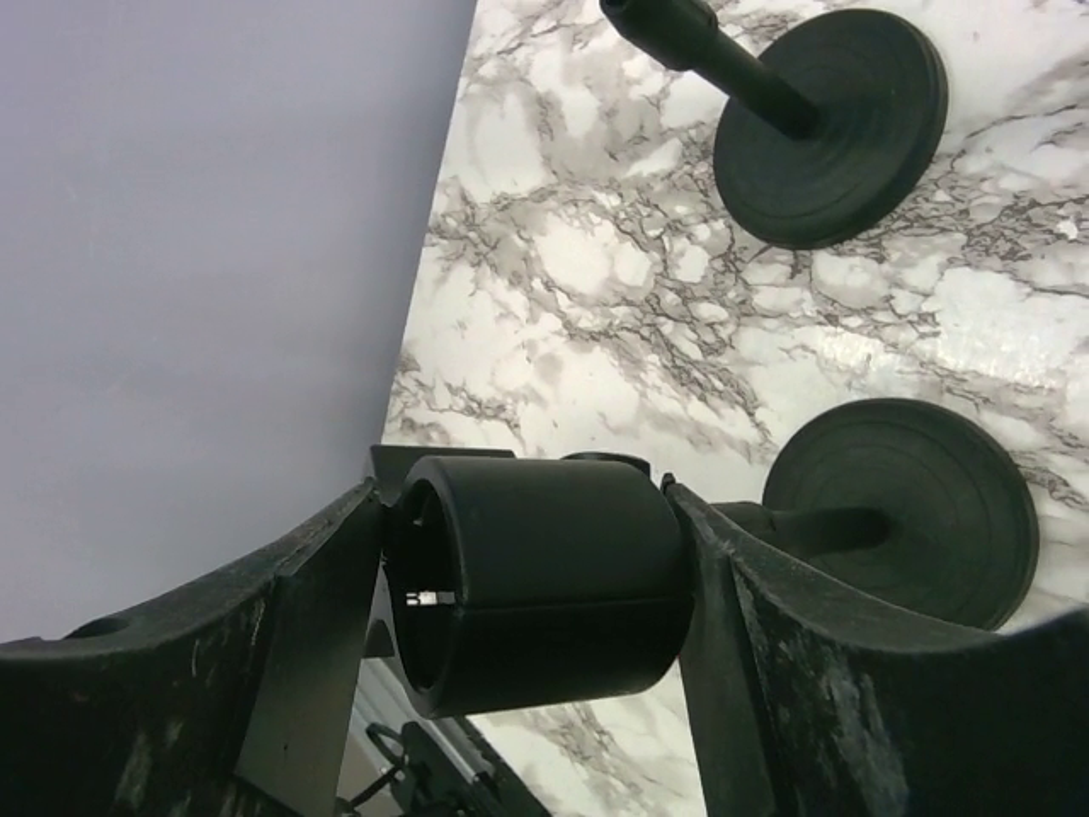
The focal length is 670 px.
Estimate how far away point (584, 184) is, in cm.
44.4
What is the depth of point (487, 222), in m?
0.522
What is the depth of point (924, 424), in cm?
27.5
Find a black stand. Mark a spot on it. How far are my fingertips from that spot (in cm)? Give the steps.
Where the fingertips would meet: pixel (521, 500), depth: about 14.9 cm
Black stand: pixel (834, 119), depth: about 30.2 cm
Forward = object depth - fingertip depth = 30.2 - 14.9 = 15.3 cm
Right of the fingertips: about 13.6 cm
Down from the fingertips: about -15.3 cm
Total distance = sqrt(forward^2 + right^2 + down^2) = sqrt(15.3^2 + 13.6^2 + (-15.3)^2) = 25.6 cm
